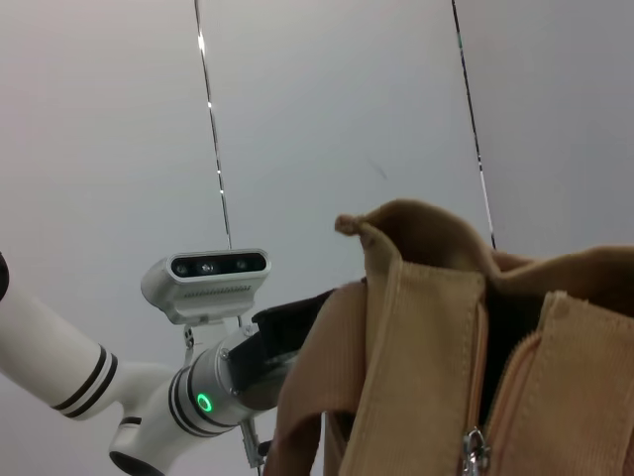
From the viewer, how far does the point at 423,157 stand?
897mm

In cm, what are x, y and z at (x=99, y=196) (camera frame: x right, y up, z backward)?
(-27.9, 5.4, -75.2)

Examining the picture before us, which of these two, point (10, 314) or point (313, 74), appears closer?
point (10, 314)

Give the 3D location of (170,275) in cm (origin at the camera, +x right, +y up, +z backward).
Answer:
(-12.5, -2.9, -49.4)

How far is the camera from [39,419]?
713mm

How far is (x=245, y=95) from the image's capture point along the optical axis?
2.692 ft

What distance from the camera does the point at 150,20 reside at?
0.79 metres

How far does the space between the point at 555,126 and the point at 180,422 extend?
1.937ft

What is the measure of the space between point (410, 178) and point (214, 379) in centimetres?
52.6

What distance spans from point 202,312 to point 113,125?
1.167 feet

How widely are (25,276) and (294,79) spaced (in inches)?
16.98

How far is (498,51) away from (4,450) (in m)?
0.82

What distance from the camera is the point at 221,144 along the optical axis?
805mm

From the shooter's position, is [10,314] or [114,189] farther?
[114,189]

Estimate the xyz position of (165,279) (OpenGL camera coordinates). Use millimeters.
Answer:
(-130, -32, -497)

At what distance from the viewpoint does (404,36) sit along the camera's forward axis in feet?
2.96

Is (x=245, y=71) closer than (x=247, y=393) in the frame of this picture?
No

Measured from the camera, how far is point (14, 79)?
72.8 cm

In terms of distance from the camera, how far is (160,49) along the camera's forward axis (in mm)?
789

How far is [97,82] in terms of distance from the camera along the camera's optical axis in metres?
0.76

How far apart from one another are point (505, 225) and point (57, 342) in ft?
2.06
